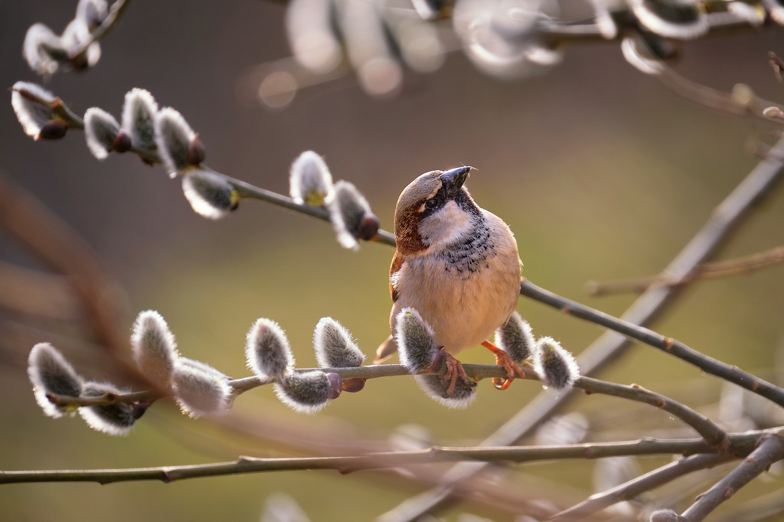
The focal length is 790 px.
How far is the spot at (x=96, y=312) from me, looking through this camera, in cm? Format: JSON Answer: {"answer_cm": 19.3}
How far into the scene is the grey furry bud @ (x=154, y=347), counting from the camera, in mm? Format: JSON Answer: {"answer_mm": 249}
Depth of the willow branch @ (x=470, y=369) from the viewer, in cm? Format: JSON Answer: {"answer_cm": 27.4}
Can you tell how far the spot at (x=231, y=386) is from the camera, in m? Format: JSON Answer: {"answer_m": 0.252}
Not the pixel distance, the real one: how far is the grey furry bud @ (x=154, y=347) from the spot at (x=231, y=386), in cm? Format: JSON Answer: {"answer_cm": 2.7}
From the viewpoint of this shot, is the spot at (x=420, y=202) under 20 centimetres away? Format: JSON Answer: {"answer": false}
